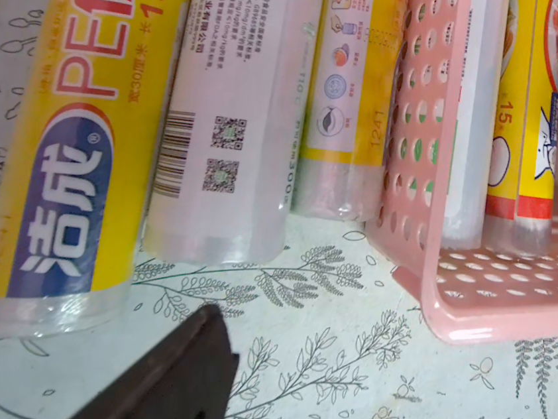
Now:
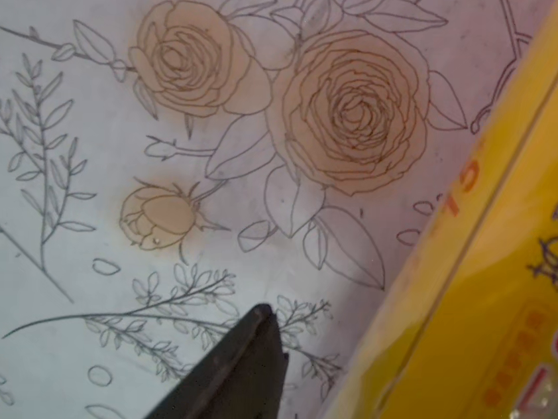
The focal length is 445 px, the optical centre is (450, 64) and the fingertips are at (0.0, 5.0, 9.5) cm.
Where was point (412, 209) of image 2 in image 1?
[9, 25]
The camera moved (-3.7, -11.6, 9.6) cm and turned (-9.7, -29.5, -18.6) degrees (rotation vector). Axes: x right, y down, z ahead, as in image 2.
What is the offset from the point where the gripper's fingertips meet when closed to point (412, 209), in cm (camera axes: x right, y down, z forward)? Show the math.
In image 1: (9, 25)
Lens distortion: small
Without the rotation = (9, 25) rotated by (9.7, 29.5, 18.6) degrees = (352, -109)
Parallax in y = -109 - 209 = -318 px
Pixels from centre = -109 - 64 = -173 px
Depth = (focal length · move down - pixels from centre · move ahead) / parallax = (445 · (-11.6) - (-173) · 9.6) / (-318) = (-5162 - (-1660.8)) / (-318) = -3501.2 / (-318) = 11.0 cm
Right of the camera ≈ -0.9 cm
Down from the camera ≈ 3.3 cm
From the fingertips = (right, down, depth) - fingertips = (-0.9, 3.3, 11.0) - (0.0, 5.0, 9.5) = (-0.9, -1.7, 1.5) cm
Between the fingers? no
